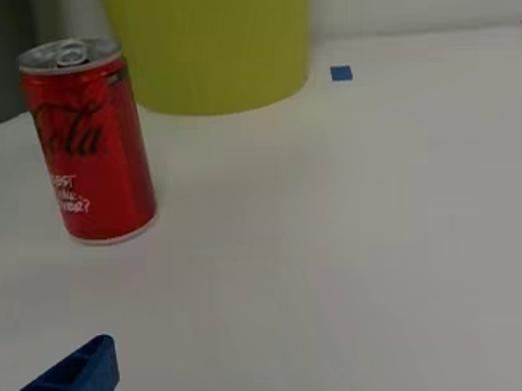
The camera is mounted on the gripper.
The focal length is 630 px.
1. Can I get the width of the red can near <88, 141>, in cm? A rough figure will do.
5 cm
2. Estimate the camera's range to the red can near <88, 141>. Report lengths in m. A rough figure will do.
0.32 m
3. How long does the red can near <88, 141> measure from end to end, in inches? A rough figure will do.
4 in
